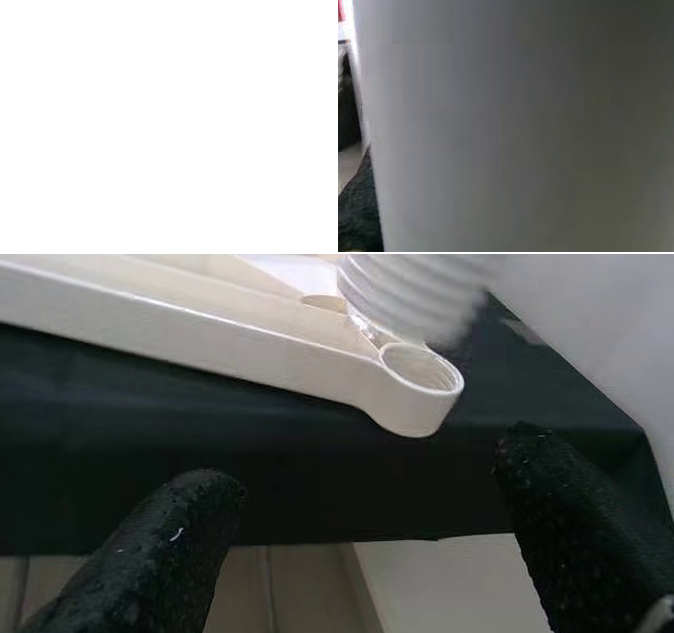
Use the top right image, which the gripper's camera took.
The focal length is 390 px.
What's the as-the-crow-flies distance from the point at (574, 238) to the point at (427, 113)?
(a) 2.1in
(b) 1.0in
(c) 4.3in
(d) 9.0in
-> b
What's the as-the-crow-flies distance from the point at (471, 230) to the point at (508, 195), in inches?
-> 0.3in
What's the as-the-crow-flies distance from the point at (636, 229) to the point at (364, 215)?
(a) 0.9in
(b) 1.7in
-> b
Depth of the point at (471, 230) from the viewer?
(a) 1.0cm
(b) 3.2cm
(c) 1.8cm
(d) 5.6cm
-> d
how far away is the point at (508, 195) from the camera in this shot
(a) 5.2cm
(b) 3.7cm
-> a
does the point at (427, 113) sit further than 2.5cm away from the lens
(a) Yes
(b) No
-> a
